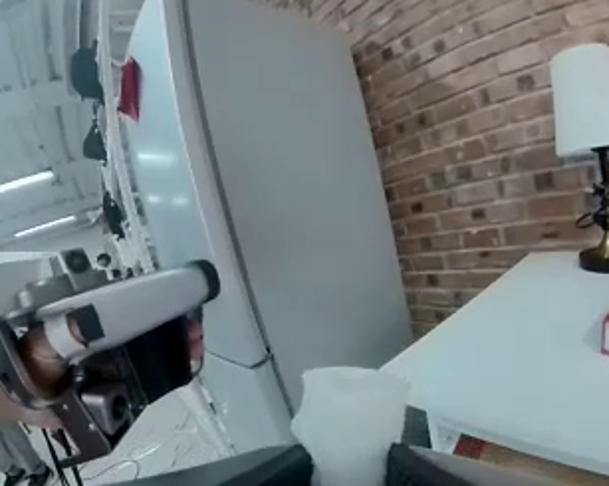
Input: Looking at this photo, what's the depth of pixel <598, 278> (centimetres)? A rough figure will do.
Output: It's 35cm away.
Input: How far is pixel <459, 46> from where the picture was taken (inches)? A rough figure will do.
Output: Its depth is about 27in.
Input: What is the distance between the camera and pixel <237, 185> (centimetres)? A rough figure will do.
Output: Depth: 62cm.
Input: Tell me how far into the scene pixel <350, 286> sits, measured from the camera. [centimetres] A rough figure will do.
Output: 77cm from the camera.
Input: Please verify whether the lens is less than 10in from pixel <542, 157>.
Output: No
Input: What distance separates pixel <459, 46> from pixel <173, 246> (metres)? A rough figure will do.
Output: Close to 0.90m.
